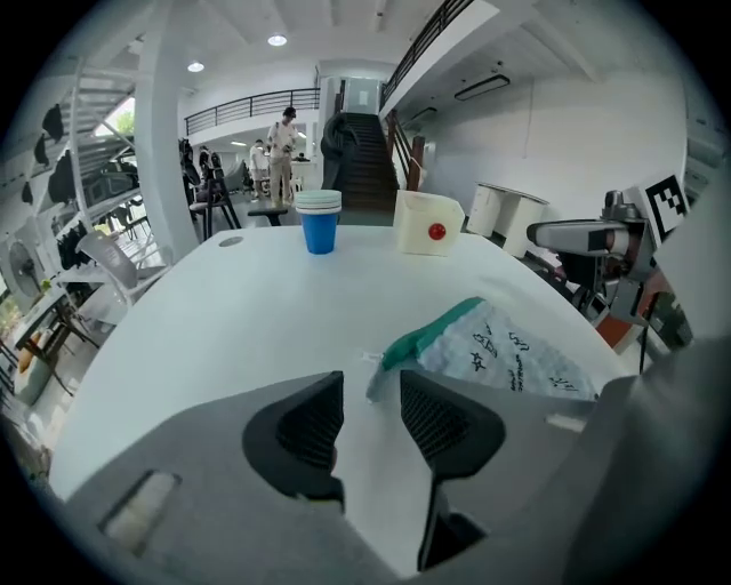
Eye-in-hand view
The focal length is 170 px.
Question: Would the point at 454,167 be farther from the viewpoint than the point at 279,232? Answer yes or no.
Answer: Yes

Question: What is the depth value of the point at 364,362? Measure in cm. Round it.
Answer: The point at 364,362 sits about 14 centimetres away.

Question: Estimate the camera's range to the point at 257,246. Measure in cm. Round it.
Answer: Looks like 31 centimetres.

